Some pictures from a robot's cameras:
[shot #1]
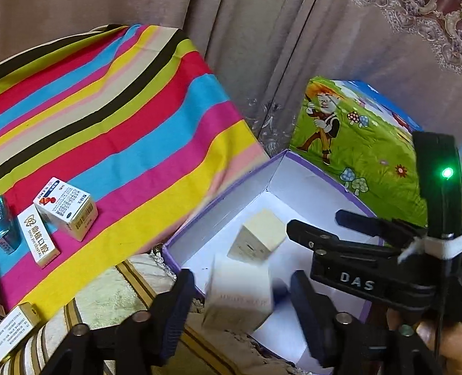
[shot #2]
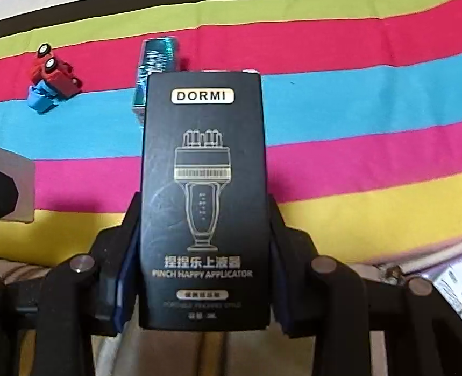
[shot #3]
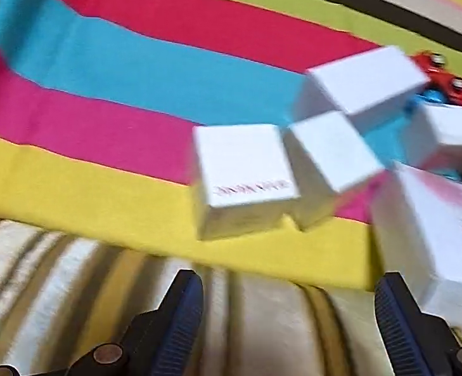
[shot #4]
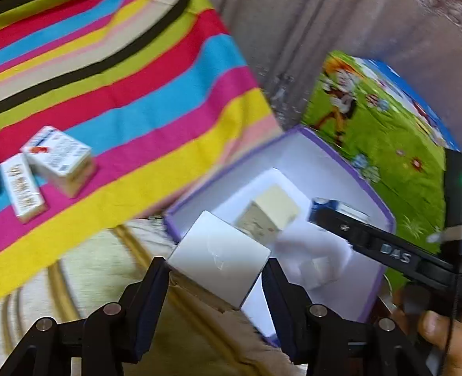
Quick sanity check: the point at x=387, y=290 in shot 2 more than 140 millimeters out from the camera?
No

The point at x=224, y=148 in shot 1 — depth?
Around 297 millimeters

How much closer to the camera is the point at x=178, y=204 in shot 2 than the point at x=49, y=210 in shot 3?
92 millimeters

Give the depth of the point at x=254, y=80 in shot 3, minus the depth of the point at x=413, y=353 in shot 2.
196 millimeters

